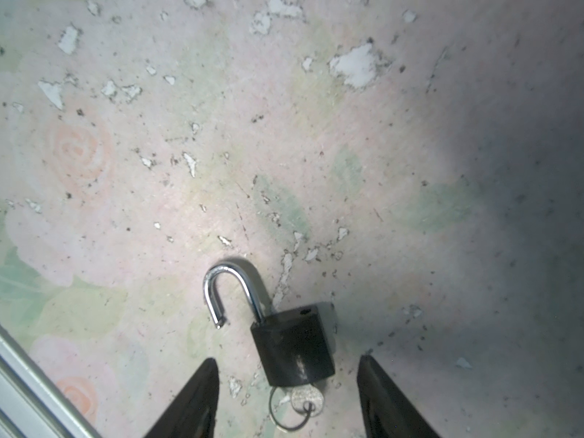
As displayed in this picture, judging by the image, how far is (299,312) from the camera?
4.34 inches

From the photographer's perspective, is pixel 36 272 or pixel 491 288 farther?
pixel 36 272

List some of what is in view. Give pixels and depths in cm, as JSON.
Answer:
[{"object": "floral mat", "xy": [140, 159], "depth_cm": 11.7}, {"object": "black padlock", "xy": [292, 347], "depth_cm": 10.4}, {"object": "key", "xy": [305, 400], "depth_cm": 12.1}, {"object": "shackle", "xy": [230, 292], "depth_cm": 11.9}]

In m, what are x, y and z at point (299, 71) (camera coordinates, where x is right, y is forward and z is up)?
(0.003, 0.105, 0.057)

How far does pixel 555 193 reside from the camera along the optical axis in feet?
0.326

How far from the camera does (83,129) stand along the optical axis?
11.9 centimetres

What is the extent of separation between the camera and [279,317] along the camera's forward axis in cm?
11.2

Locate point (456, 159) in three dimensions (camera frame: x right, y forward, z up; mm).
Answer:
(66, 102, 22)

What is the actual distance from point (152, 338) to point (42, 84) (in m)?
0.130

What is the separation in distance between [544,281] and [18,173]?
25.2 centimetres

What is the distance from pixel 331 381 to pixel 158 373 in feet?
0.307

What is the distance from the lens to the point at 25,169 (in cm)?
12.5

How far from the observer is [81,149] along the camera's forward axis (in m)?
0.120

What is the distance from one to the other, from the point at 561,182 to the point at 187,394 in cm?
15.2

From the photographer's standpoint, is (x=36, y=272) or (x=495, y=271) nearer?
(x=495, y=271)

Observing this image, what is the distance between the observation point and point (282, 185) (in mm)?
111

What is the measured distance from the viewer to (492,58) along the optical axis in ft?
0.319
